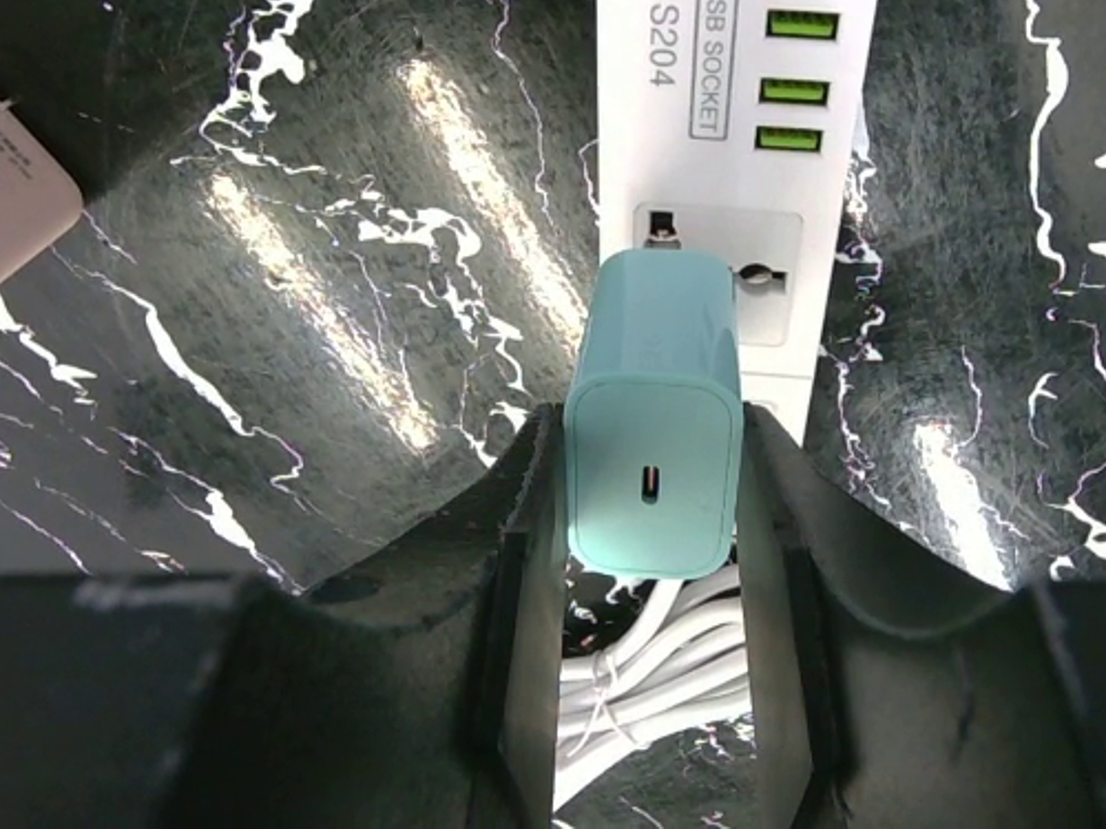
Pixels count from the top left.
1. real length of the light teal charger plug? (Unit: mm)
56 millimetres
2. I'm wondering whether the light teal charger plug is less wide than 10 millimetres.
Nope
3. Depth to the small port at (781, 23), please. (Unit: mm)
151 millimetres
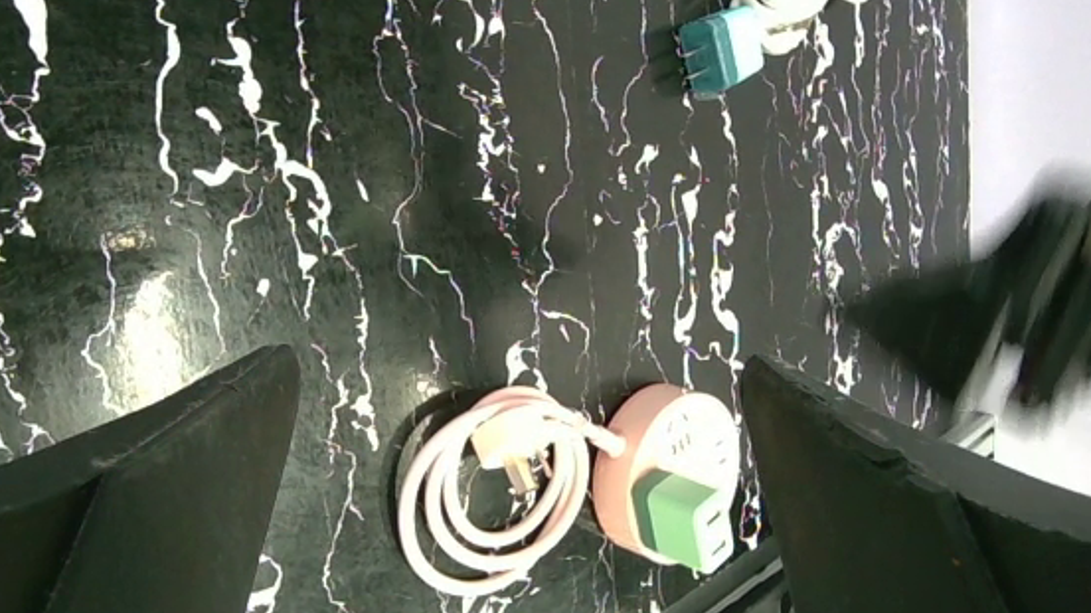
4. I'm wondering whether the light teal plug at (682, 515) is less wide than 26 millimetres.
Nope
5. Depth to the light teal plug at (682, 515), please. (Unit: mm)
389 millimetres
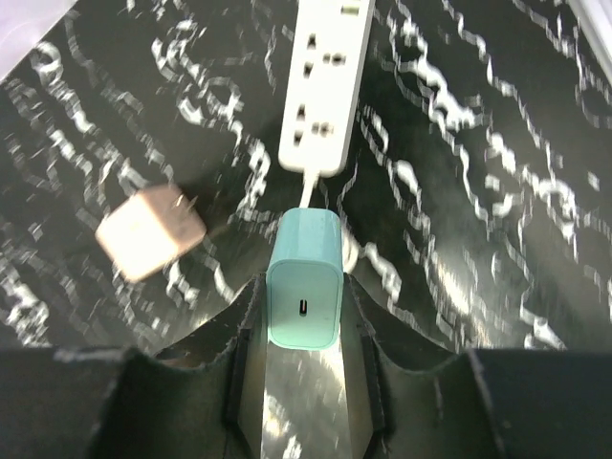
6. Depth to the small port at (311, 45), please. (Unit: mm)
265 millimetres
